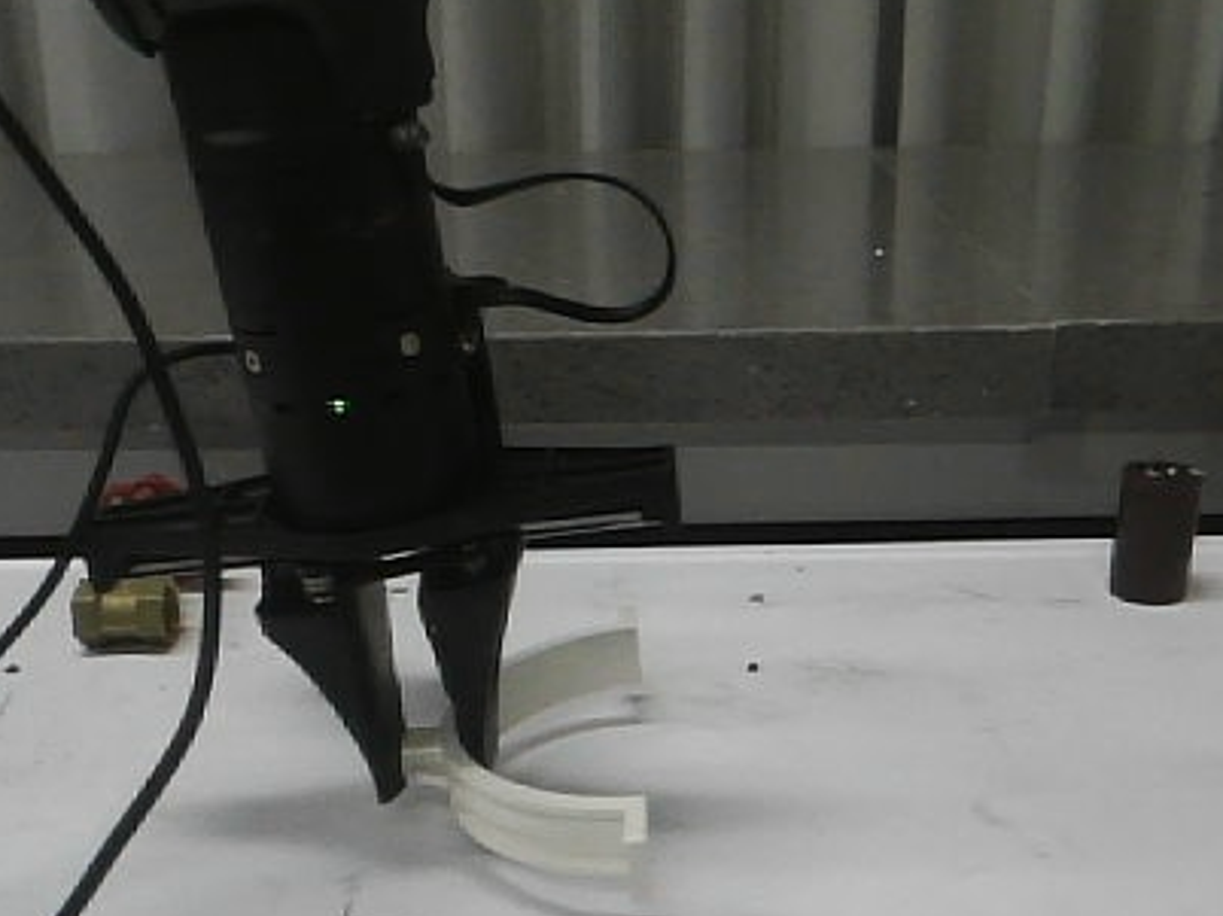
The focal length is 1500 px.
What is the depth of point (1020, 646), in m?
0.56
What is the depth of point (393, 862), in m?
0.43
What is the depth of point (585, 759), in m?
0.49
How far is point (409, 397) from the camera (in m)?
0.38
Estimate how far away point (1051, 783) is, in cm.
46.9
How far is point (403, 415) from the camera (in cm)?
37.5
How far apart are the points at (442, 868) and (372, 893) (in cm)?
2.2
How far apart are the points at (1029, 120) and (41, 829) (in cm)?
105.9
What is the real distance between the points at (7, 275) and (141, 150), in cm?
17.1
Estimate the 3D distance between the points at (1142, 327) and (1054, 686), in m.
0.18
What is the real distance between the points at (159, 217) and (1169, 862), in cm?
108.6
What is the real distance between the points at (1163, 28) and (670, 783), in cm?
103.7
